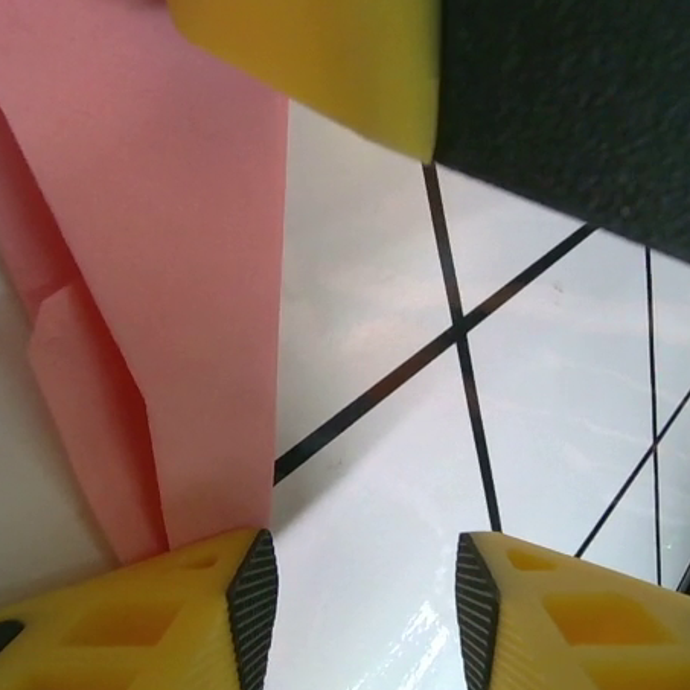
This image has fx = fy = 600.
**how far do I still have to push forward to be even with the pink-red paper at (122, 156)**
0.7 centimeters.

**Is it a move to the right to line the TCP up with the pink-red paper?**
No.

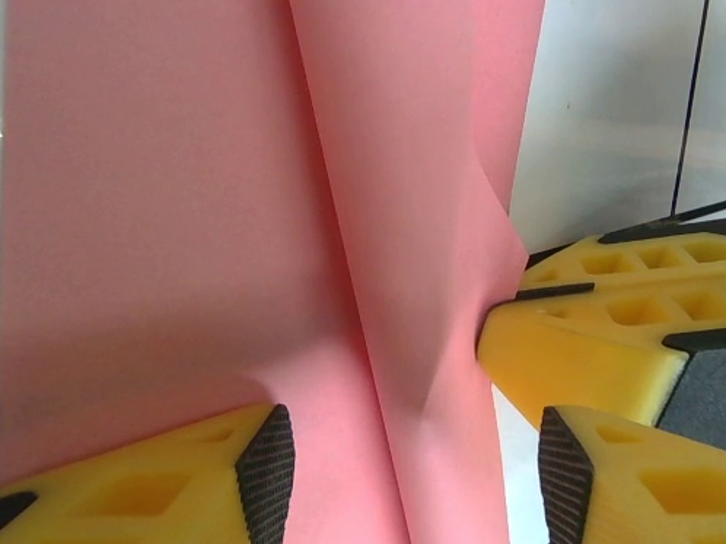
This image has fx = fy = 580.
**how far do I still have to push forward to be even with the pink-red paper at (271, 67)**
1.4 centimeters.

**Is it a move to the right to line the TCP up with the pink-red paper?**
No.

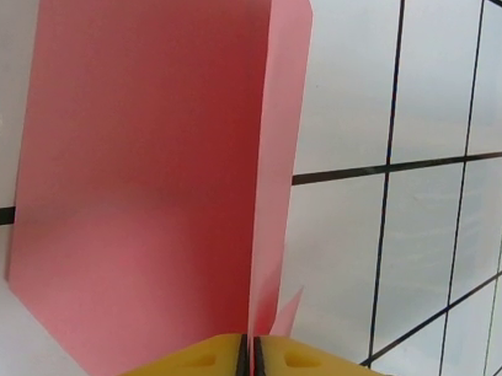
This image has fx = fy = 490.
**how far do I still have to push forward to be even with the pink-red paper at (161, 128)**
6.0 centimeters.

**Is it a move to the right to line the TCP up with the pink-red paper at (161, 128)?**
No.

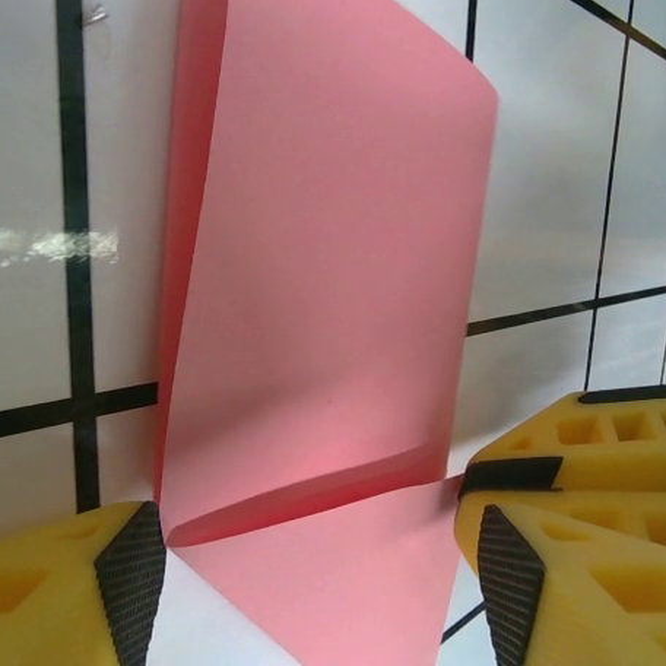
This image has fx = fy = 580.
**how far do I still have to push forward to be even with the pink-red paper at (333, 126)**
5.4 centimeters.

